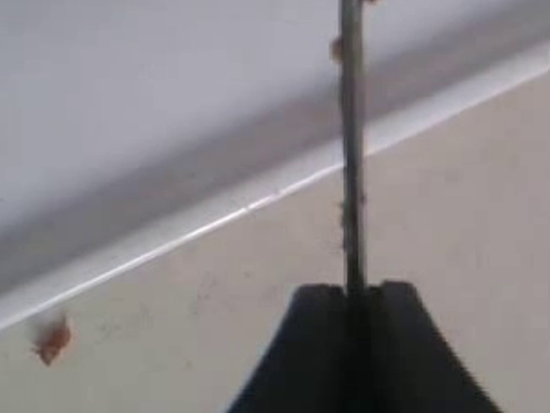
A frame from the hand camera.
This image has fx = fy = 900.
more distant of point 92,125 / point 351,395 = point 92,125
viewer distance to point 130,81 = 8.1 inches
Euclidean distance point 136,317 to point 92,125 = 1.7 inches
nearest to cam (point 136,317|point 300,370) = point 300,370
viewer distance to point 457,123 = 8.3 inches
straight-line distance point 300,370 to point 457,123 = 5.0 inches
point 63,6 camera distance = 8.1 inches
